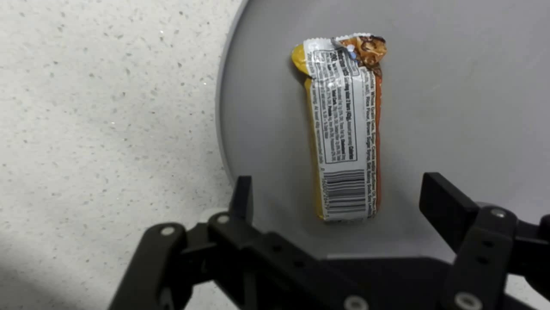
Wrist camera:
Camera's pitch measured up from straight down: 23 deg
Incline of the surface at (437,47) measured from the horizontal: 1 deg
